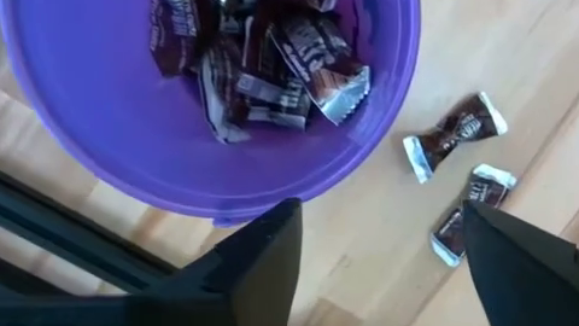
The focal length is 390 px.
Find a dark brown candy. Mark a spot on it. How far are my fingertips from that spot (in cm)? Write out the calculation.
Where the fingertips would meet: at (384, 215), depth ≈ 11.0 cm
Dark brown candy: at (474, 123), depth ≈ 25.3 cm
Forward = object depth - fingertip depth = 25.3 - 11.0 = 14.3 cm
Right of the fingertips ≈ 7.2 cm
Down from the fingertips ≈ -3.4 cm
Total distance = sqrt(forward^2 + right^2 + down^2) = sqrt(14.3^2 + 7.2^2 + (-3.4)^2) = 16.4 cm
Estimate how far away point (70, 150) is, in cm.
14.1
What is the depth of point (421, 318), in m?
0.297
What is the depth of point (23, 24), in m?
0.135
